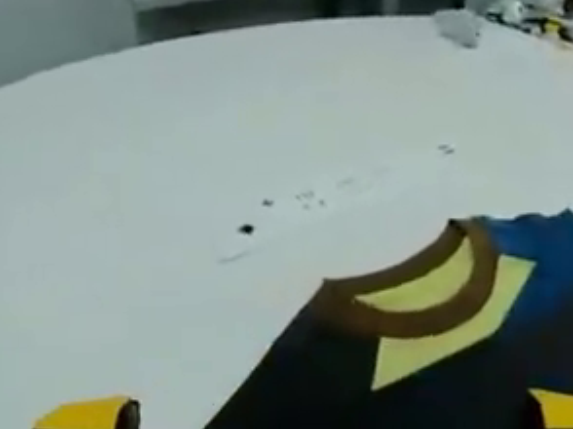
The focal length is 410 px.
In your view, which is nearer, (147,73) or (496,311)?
(496,311)

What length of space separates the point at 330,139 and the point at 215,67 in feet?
0.926

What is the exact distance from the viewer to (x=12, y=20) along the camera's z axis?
5.511 feet

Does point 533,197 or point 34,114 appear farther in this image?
point 34,114

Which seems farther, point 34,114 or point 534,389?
point 34,114

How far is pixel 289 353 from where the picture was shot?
0.212 m

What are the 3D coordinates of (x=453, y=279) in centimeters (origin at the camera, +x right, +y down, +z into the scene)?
(10.7, 4.2, 25.0)

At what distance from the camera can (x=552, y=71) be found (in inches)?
27.21

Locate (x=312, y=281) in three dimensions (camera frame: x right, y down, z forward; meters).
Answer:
(0.016, 0.042, 0.259)

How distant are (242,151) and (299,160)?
56mm

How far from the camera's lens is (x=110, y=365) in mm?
208

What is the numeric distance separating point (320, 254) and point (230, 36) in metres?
0.620

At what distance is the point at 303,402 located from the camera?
0.189 meters

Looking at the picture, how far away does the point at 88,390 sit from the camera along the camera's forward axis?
0.194m

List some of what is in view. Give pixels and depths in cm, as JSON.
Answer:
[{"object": "brown-ringed collar", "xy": [418, 297], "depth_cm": 24.0}, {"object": "white bench", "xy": [114, 190], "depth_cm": 34.2}]

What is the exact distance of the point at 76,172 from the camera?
36.6 centimetres

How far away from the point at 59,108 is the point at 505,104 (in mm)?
622

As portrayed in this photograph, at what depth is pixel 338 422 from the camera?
0.587 feet
